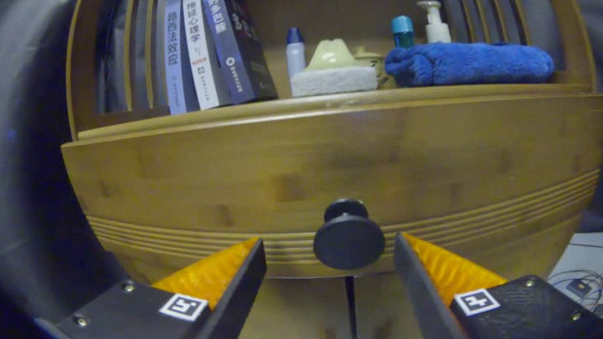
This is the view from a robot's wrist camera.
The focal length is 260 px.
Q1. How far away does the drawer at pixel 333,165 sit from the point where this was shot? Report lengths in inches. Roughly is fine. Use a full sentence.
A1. The distance between the lens and the drawer at pixel 333,165 is 6 inches.

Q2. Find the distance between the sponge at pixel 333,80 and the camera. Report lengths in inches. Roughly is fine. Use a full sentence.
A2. Looking through the camera, the sponge at pixel 333,80 is about 7 inches away.

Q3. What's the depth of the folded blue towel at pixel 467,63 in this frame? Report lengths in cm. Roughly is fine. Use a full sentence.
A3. From the viewpoint of this photo, the folded blue towel at pixel 467,63 is 18 centimeters away.

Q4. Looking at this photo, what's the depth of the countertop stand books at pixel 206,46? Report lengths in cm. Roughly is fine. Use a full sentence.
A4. The z-distance from the camera to the countertop stand books at pixel 206,46 is 33 centimeters.

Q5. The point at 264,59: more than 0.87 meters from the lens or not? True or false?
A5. false

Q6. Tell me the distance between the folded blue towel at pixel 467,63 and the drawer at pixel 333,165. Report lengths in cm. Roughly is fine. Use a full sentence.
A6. The 3D distance between the folded blue towel at pixel 467,63 and the drawer at pixel 333,165 comes to 17 centimeters.

